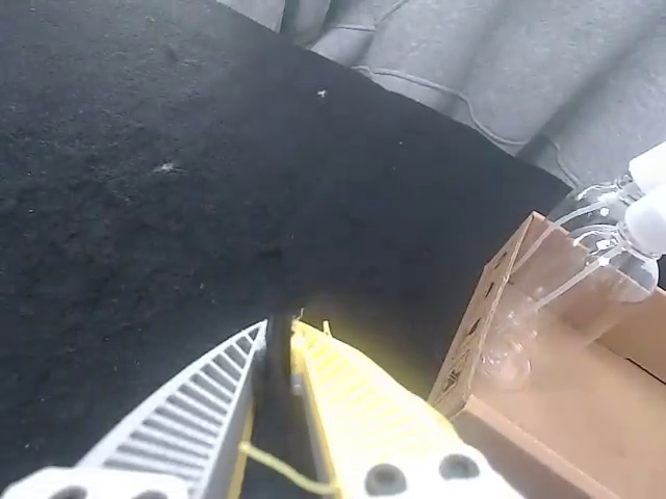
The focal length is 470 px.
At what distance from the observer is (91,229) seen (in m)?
0.250

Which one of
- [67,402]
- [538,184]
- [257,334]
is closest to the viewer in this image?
[257,334]

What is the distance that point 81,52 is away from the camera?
337 mm

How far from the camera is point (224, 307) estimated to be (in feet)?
0.800

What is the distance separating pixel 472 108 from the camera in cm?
61.5

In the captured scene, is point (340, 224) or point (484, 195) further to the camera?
point (484, 195)

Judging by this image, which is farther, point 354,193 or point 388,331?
point 354,193

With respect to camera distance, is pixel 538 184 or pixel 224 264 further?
pixel 538 184

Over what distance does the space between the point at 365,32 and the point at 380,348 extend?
1.487ft

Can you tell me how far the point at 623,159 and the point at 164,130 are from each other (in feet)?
1.836

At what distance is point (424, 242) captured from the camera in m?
0.323

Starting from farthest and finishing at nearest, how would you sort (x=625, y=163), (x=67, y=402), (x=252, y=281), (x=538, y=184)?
(x=625, y=163), (x=538, y=184), (x=252, y=281), (x=67, y=402)

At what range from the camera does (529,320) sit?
0.294m

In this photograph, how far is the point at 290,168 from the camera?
331 mm

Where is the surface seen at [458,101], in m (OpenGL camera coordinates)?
(0.177, 0.185, -0.614)

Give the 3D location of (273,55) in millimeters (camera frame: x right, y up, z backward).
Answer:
(-44, 169, -424)

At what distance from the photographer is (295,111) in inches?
14.93

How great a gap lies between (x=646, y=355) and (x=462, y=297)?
0.118 metres

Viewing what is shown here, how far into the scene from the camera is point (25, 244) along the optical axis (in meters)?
0.231

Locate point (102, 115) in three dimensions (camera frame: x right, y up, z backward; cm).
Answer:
(-14.2, 8.3, -30.6)

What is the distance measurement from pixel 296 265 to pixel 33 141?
0.546 feet

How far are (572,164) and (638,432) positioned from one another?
1.501 feet

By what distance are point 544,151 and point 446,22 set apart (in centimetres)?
24.2
